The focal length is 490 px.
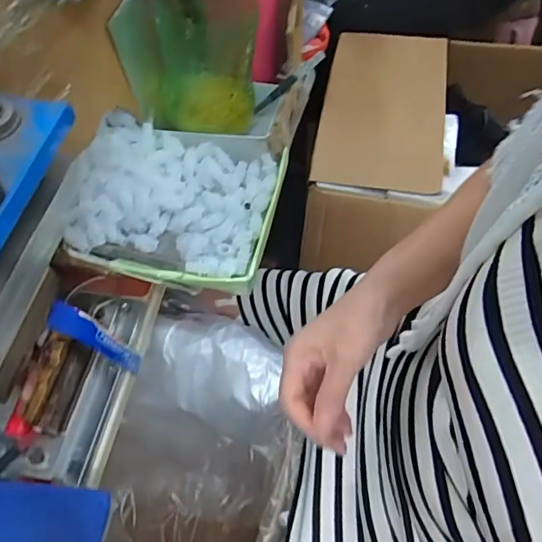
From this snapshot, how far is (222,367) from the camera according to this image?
1.898 ft

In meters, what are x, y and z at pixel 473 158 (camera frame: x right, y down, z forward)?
(0.476, -0.264, 1.164)

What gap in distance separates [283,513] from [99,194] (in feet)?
1.248

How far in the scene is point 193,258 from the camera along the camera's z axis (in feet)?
1.665

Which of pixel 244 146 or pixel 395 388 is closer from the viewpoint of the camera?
pixel 395 388

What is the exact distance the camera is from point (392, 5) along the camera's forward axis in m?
1.140

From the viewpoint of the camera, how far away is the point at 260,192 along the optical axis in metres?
0.537

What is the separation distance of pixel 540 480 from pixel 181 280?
0.340m

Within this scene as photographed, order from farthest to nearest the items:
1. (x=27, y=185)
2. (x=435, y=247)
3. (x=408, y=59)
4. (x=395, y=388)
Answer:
(x=408, y=59)
(x=395, y=388)
(x=435, y=247)
(x=27, y=185)

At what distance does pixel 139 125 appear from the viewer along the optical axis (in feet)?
1.824

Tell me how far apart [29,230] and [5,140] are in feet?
0.201

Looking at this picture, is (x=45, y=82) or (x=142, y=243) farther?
(x=142, y=243)

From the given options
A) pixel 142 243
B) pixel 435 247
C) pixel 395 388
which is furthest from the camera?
pixel 142 243

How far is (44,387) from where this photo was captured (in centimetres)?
41.2

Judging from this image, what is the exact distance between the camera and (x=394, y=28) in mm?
1147

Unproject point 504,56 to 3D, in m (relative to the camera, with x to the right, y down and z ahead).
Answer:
(0.530, -0.485, 1.121)

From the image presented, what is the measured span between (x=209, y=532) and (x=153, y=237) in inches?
16.39

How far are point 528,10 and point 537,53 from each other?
0.146m

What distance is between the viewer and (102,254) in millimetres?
514

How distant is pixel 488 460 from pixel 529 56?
1160 millimetres

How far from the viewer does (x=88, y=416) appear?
0.480 metres

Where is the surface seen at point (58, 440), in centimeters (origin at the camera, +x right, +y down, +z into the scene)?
(-18.8, 15.0, 43.8)

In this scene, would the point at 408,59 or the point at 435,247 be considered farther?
the point at 408,59
